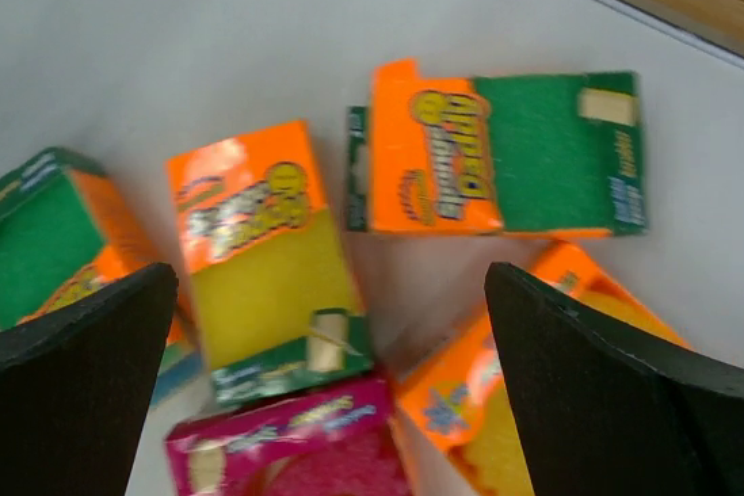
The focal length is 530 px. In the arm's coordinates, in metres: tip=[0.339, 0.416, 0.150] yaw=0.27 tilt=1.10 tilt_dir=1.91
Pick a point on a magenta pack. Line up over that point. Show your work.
Magenta pack: pixel (312, 457)
Going straight down, the gripper lands at: (355, 289)
Offset right in the picture: about -0.019 m
Offset up in the picture: about -0.070 m
Picture right, in the arm's axes = (cos(yaw), sin(yaw)) = (cos(0.27), sin(0.27)) = (0.964, 0.267)
Picture up, in the arm's axes = (-sin(yaw), cos(yaw)) = (-0.267, 0.964)
Move = offset right * picture right + offset up * picture up = -0.019 * (0.964, 0.267) + (-0.070) * (-0.267, 0.964) = (0.000, -0.073) m
Goal = tip + move = (0.339, 0.416) + (0.000, -0.073) = (0.339, 0.343) m
Length of the move = sqrt(0.000^2 + (-0.073)^2) = 0.073 m
Lined up to begin with (within 0.02 m)? 0.073 >= 0.02, so no
